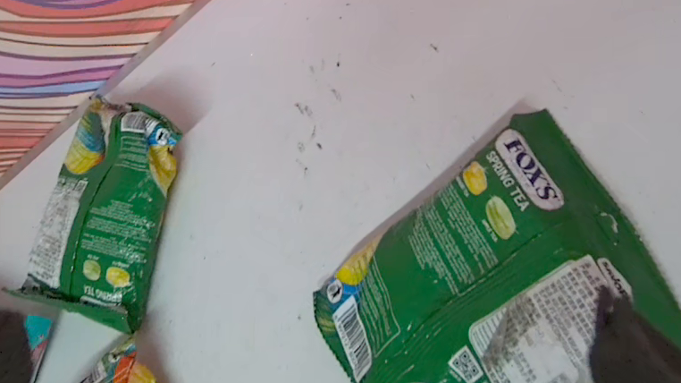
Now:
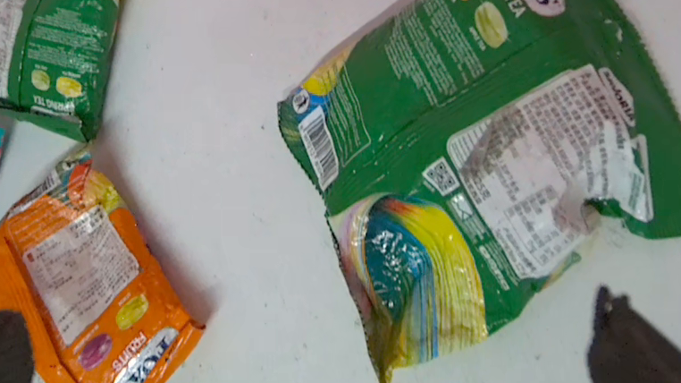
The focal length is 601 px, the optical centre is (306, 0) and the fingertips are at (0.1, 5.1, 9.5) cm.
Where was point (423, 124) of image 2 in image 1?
[446, 313]
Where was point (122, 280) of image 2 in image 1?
out of view
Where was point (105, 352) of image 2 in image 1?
out of view
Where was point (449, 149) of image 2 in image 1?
[470, 338]
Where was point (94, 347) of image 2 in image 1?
out of view
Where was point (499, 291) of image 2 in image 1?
out of view
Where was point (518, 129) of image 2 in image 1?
[531, 317]
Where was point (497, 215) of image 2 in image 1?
out of view
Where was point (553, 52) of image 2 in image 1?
[556, 243]
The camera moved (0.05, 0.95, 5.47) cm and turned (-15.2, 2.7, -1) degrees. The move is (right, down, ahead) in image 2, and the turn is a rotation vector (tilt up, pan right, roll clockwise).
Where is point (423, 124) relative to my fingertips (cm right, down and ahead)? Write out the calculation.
Match in image 1: (446, 313)
Lens distortion: small, but non-square pixels can throw off triangulation
Estimated depth ≈ 25.5 cm
Right of the camera ≈ 5.0 cm
Down from the camera ≈ 4.9 cm
Offset = (right, down, depth) − fingertips = (5.0, 4.9, 25.5) − (0.1, 5.1, 9.5) = (4.9, -0.2, 16.0) cm
Would the fingertips close on that exact spot? no
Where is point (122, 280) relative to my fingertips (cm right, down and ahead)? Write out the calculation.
Match in image 1: out of view, so can't triangulate
Estimated depth ≈ 32.1 cm
Right of the camera ≈ -9.8 cm
Down from the camera ≈ 13.9 cm
Offset = (right, down, depth) − fingertips = (-9.8, 13.9, 32.1) − (0.1, 5.1, 9.5) = (-9.9, 8.8, 22.6) cm
Would the fingertips close on that exact spot? no
